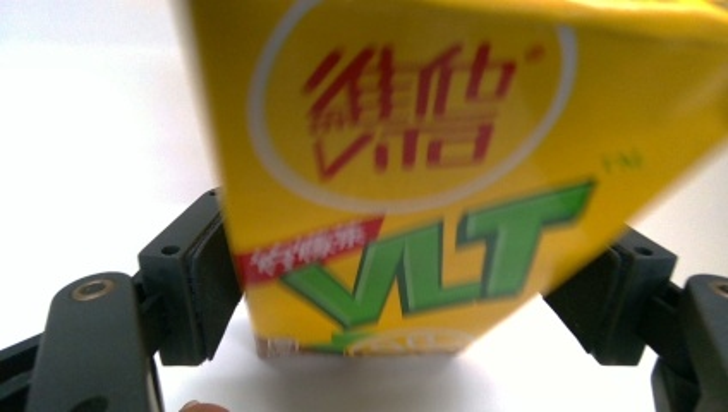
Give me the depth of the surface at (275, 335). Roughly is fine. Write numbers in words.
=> nine centimetres
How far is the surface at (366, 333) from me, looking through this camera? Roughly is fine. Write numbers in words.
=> nine centimetres
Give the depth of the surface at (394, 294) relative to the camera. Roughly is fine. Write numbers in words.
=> eight centimetres
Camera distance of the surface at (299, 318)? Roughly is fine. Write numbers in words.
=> eight centimetres
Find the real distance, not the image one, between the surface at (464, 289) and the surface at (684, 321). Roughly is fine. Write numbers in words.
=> four centimetres
